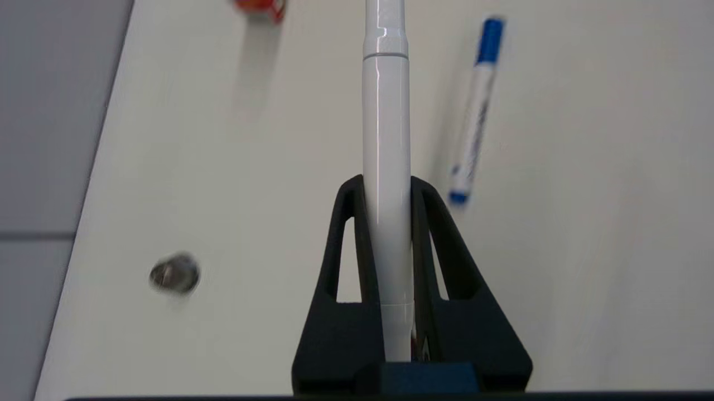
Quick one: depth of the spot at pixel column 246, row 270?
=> around 31.0 cm
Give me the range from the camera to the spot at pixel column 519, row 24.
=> around 27.8 cm
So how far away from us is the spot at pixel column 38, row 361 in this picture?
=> around 33.9 cm
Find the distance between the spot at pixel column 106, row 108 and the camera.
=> around 35.6 cm
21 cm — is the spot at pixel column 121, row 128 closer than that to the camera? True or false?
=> false
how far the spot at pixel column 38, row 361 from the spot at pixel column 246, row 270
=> around 22.9 cm
